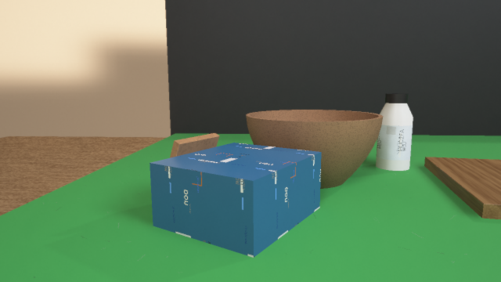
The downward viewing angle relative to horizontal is 9 deg.
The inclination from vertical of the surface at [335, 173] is 35 deg.
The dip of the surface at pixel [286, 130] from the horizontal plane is 82 deg.
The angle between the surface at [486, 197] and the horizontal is 0 deg.
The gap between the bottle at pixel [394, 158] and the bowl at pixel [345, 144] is 4.1cm.
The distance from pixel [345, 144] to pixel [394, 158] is 16.0cm.
